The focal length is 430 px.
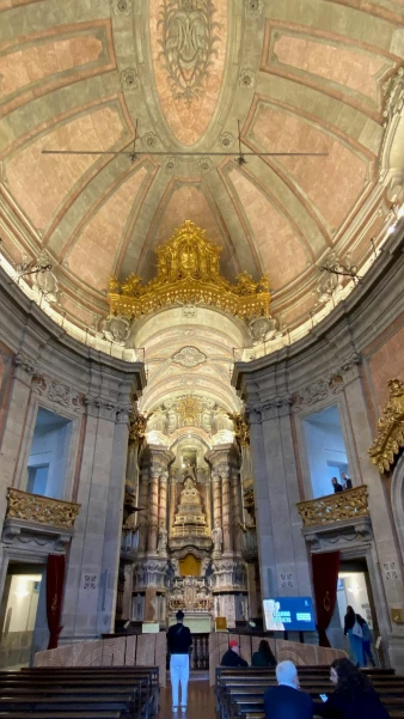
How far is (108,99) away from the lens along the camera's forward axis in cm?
1352

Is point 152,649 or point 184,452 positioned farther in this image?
point 184,452

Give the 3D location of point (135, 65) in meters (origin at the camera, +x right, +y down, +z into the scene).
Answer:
(-1.94, -8.34, 13.37)

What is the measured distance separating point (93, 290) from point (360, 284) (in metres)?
8.72

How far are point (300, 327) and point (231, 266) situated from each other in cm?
425

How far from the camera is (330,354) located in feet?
38.8

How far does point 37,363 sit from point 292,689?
10260 mm

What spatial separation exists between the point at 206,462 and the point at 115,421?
14.0m

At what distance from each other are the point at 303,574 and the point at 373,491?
2.86 metres

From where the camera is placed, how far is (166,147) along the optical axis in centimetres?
1498

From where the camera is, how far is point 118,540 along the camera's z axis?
1094 centimetres

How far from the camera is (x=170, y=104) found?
14.2 metres

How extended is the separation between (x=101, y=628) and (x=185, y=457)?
16646 mm

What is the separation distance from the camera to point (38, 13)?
11.3 metres

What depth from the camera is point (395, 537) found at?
8.41 meters

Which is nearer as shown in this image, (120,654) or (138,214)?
(120,654)

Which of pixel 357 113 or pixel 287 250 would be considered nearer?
pixel 357 113

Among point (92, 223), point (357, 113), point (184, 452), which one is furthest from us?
point (184, 452)

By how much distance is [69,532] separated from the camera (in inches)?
396

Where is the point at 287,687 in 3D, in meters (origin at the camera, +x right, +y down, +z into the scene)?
(0.56, 2.16, 2.59)

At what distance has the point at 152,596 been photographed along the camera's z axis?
19.6 meters

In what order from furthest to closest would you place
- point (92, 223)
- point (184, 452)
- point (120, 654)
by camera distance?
1. point (184, 452)
2. point (92, 223)
3. point (120, 654)

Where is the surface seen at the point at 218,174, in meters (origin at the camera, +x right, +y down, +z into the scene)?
(0.53, -6.22, 15.53)
